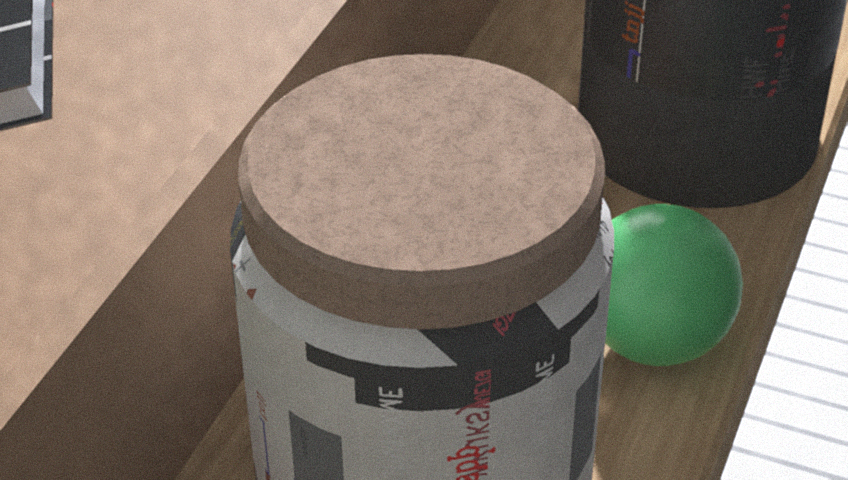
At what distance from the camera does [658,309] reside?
1.353ft

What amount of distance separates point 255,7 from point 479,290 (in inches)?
11.36

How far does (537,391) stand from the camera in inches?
12.74

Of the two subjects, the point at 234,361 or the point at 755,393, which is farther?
the point at 755,393

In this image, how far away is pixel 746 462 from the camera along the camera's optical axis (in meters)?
1.25

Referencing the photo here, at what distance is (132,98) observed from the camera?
1.731ft

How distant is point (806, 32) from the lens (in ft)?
1.49

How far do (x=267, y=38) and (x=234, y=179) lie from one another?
0.534 feet

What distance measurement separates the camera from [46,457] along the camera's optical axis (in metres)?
0.34

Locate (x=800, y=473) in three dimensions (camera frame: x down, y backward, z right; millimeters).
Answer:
(177, -1238, 286)

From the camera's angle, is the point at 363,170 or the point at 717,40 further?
the point at 717,40

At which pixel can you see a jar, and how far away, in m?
(422,276), 0.299 m

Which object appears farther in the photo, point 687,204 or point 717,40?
point 687,204

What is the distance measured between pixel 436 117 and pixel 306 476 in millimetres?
80

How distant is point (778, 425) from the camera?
4.182 feet

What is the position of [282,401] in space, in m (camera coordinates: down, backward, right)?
(0.033, -0.333, -0.029)

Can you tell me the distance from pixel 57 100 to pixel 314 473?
0.756 ft

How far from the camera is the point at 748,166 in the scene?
18.91 inches
